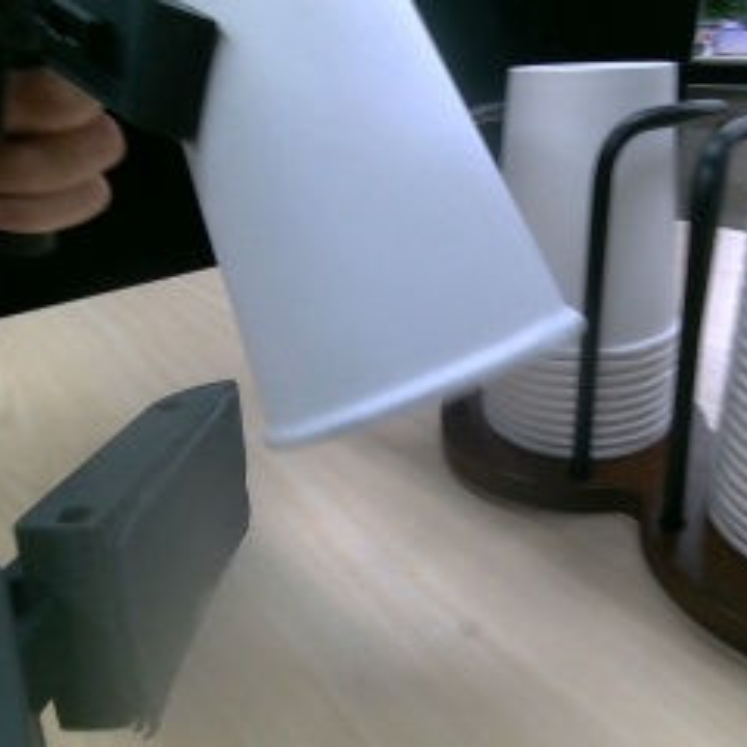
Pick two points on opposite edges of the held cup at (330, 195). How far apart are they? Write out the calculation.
Real size ≈ 5.6 cm
Endpoints: (211, 230), (486, 151)
Size in pixels = √((486 − 211)² + (230 − 151)²) = 286 px
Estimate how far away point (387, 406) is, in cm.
12.2
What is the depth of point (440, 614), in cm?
19.9
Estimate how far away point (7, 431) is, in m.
0.312
